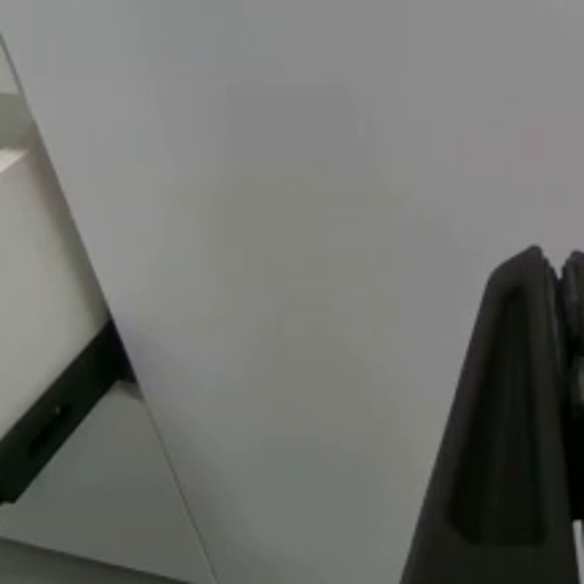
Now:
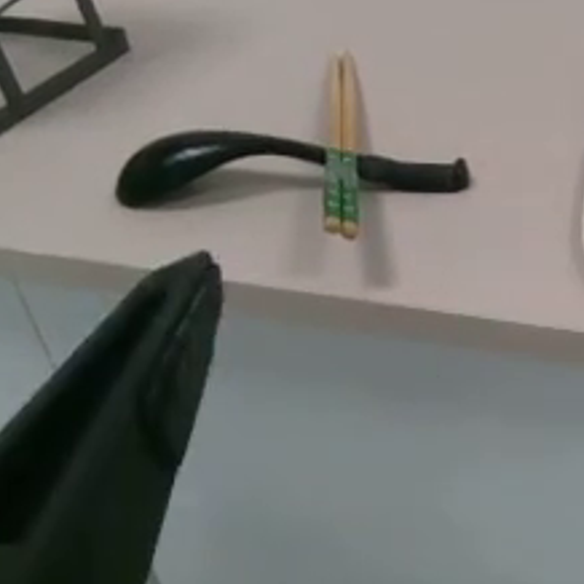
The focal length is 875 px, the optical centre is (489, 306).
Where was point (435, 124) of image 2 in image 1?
out of view
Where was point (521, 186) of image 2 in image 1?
out of view
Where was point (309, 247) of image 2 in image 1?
out of view
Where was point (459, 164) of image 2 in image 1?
out of view
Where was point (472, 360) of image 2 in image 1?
out of view
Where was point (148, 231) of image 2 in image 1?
out of view
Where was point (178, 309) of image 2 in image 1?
on the gripper
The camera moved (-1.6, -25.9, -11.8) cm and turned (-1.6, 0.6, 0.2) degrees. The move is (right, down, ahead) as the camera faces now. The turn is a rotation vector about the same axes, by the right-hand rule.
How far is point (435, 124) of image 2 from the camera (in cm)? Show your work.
Same point in image 1: out of view, so can't triangulate
Estimated depth ≈ 47.0 cm
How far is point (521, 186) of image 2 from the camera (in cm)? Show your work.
Same point in image 1: out of view, so can't triangulate
Estimated depth ≈ 41.9 cm
